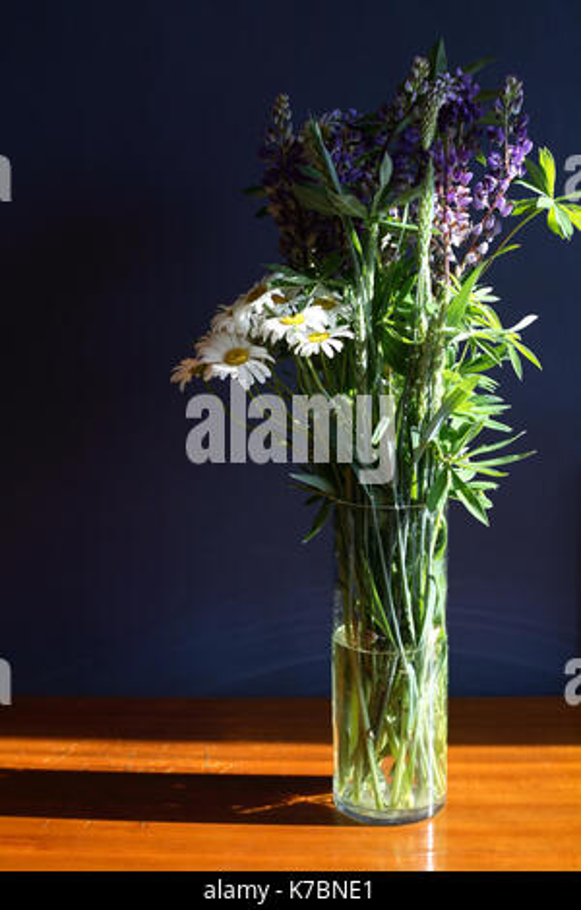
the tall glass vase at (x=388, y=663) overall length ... 24 cm
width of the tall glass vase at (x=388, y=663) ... 9 cm
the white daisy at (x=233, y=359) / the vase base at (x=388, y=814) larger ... The vase base
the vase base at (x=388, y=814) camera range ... 151 cm
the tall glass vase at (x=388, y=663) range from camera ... 148 cm
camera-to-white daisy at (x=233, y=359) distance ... 145 cm
